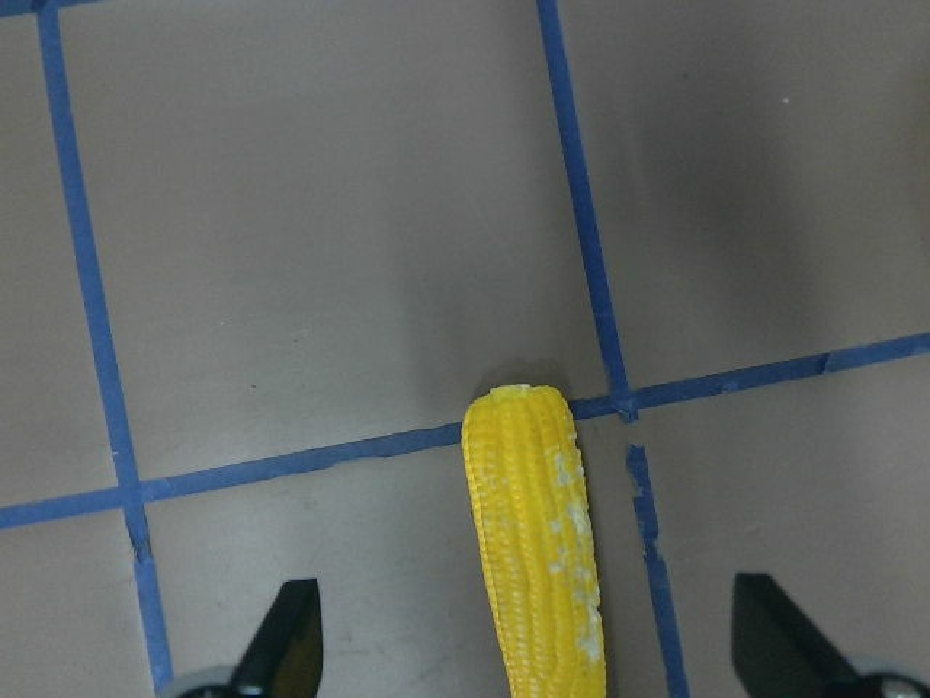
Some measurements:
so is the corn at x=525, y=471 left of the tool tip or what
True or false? false
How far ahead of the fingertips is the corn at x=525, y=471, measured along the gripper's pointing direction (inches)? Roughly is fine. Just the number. 5
